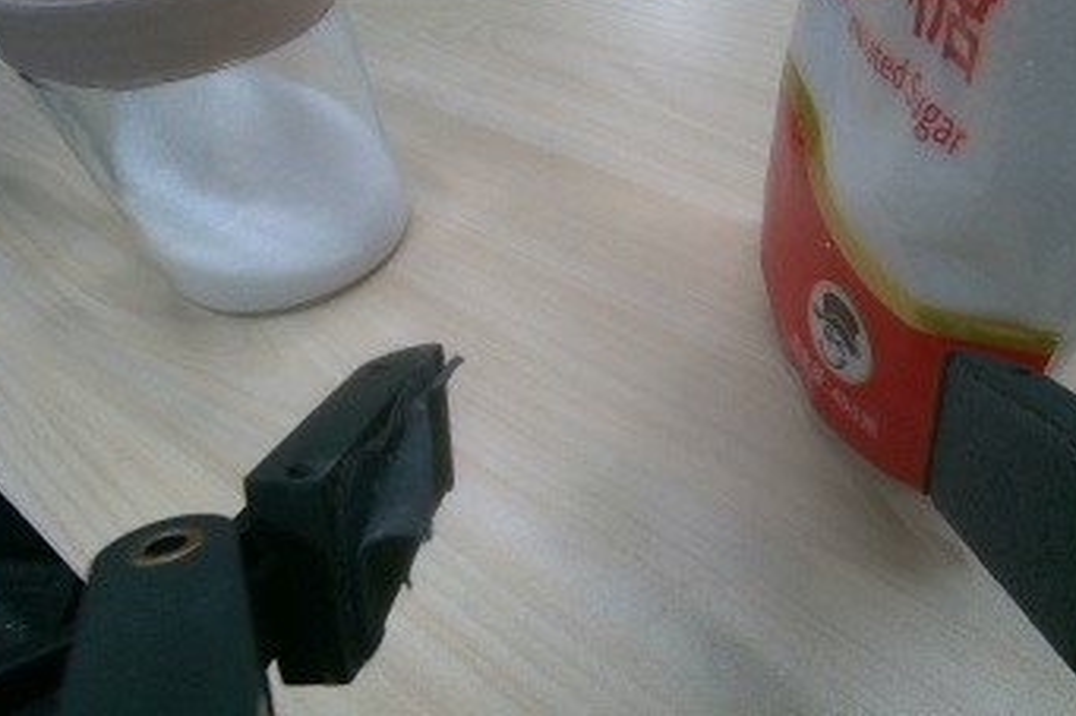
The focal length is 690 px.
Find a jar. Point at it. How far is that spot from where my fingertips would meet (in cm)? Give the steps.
Where the fingertips would meet: pixel (677, 377), depth ≈ 11.2 cm
Jar: pixel (184, 58), depth ≈ 14.7 cm
Ahead = object depth - fingertip depth = 14.7 - 11.2 = 3.5 cm
Right of the fingertips ≈ -10.3 cm
Down from the fingertips ≈ -6.7 cm
Total distance = sqrt(ahead^2 + right^2 + down^2) = sqrt(3.5^2 + (-10.3)^2 + (-6.7)^2) = 12.8 cm
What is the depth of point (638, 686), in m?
0.133
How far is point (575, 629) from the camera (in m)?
0.141
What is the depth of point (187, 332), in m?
0.203
